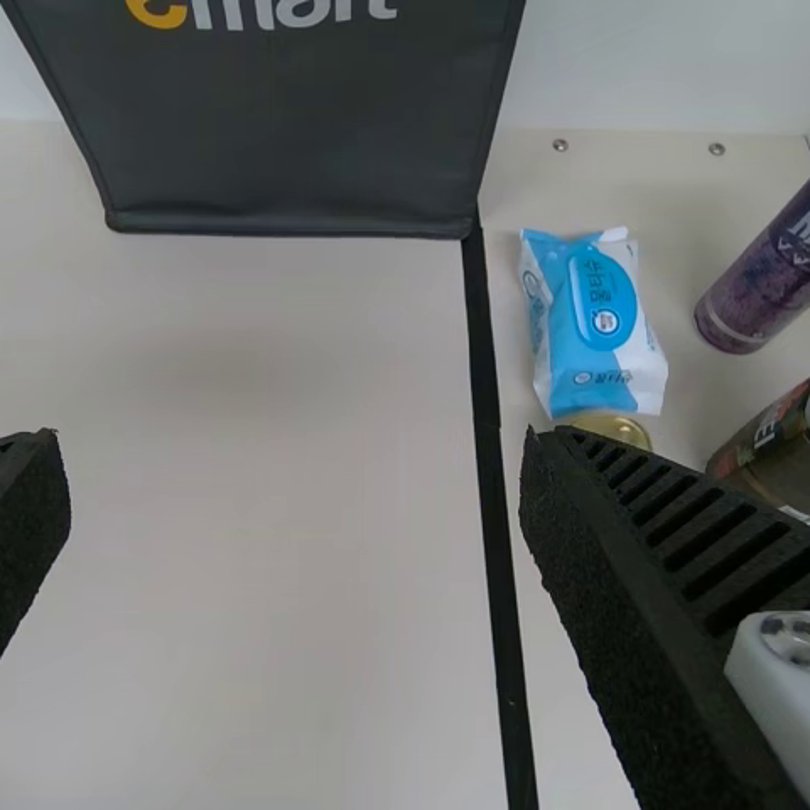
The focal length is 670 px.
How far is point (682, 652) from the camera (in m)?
0.067
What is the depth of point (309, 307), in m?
0.514
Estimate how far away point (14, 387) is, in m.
0.481
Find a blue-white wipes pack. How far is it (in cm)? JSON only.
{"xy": [601, 361], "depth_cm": 44.5}
